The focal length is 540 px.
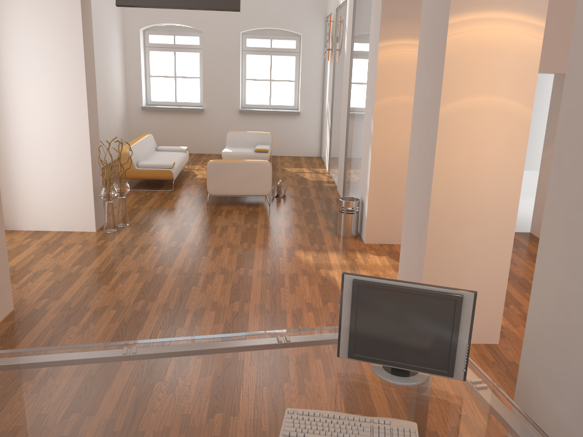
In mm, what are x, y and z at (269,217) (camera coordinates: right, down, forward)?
(-298, -13, 7260)

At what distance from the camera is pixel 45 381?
2128 mm

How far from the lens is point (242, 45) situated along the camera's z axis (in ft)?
39.0

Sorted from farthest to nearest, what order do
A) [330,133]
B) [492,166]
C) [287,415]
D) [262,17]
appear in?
[262,17] → [330,133] → [492,166] → [287,415]

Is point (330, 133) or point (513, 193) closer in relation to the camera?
point (513, 193)

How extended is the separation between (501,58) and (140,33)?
379 inches

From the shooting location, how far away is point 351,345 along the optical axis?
223 cm

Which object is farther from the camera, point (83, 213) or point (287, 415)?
point (83, 213)

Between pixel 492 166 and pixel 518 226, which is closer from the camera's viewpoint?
pixel 492 166

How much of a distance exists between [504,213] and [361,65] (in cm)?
376

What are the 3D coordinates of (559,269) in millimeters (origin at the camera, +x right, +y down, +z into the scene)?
(1024, 195, 2064)

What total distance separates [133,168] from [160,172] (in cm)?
40

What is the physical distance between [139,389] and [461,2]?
292 cm

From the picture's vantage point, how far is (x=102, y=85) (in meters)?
10.1

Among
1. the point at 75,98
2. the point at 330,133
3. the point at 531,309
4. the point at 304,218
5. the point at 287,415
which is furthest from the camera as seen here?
the point at 330,133

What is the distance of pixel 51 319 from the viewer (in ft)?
13.9

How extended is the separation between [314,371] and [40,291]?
3.37 meters

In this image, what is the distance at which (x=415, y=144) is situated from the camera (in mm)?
4173

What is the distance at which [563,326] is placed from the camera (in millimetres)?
2033

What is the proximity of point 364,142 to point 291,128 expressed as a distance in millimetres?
5749

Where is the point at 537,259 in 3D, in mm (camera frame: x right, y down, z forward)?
(1019, 168, 2232)

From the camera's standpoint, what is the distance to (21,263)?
537 centimetres

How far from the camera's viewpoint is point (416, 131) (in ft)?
13.7
